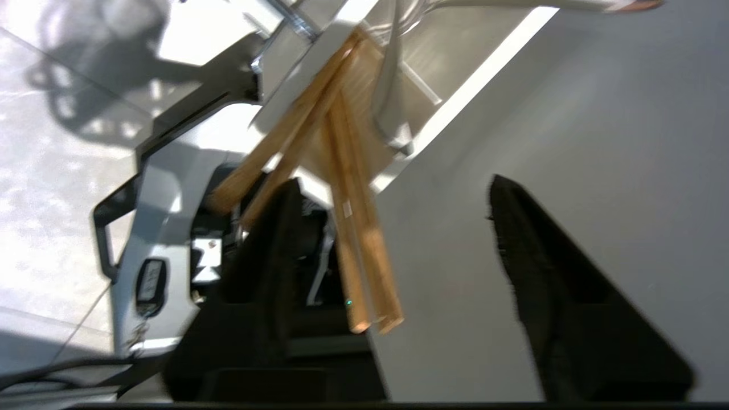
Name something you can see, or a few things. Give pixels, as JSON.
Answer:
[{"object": "light wooden chopsticks", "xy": [348, 187]}]

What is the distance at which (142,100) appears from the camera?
0.70 m

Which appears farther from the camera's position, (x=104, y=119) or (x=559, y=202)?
(x=104, y=119)

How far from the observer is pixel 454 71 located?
196 millimetres

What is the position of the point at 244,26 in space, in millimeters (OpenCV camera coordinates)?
(-220, -333, 671)

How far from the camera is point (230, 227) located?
2.035 feet

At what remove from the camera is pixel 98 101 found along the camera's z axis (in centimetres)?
68.2

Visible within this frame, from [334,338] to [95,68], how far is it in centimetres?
65.4

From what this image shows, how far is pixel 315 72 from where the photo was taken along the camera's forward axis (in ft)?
0.57

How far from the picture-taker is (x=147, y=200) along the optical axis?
545mm

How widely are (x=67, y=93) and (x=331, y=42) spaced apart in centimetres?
73.4

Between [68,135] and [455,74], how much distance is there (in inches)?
31.38

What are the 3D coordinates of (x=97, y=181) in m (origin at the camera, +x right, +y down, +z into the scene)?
(-0.548, -0.058, 0.754)

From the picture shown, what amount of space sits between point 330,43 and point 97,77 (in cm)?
69.9

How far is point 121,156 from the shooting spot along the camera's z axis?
0.74m

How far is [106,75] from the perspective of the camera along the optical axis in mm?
663
